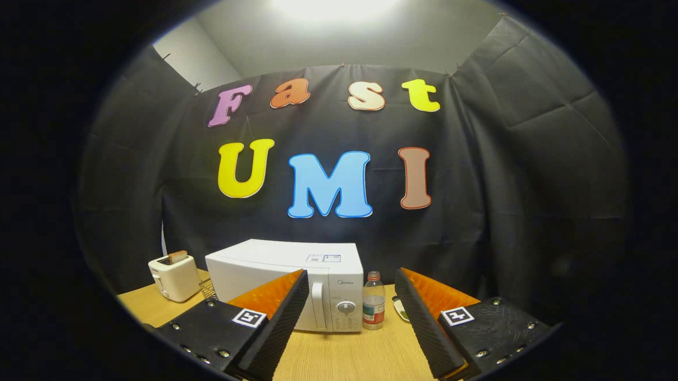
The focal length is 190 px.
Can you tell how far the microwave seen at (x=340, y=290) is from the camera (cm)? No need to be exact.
~34 centimeters
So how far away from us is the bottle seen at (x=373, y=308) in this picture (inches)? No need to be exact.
~14 inches
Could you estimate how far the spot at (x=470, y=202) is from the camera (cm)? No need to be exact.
~65 centimeters
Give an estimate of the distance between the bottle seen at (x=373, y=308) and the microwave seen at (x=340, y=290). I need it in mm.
~116 millimeters
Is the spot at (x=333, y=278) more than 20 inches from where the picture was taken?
no
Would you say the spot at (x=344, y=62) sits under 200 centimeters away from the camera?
yes
